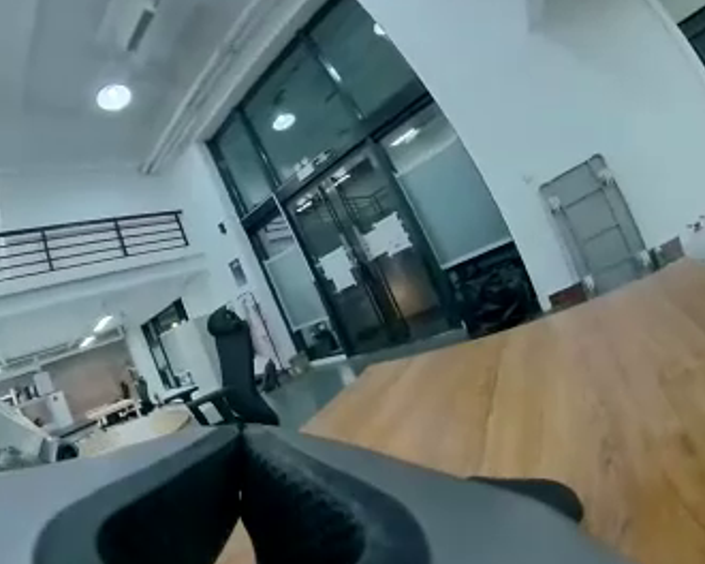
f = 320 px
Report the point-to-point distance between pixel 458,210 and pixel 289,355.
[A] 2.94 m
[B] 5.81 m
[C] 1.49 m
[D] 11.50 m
A
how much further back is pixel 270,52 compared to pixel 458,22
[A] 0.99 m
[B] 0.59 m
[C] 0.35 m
A
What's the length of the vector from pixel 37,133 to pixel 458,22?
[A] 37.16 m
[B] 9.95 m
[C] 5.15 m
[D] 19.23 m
C
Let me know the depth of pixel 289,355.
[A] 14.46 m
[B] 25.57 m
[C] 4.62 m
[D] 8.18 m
C
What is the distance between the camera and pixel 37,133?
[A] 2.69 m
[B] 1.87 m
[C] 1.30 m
A
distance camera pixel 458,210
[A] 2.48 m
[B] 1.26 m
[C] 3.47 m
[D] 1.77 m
C
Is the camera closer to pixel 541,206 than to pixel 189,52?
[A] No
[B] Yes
B
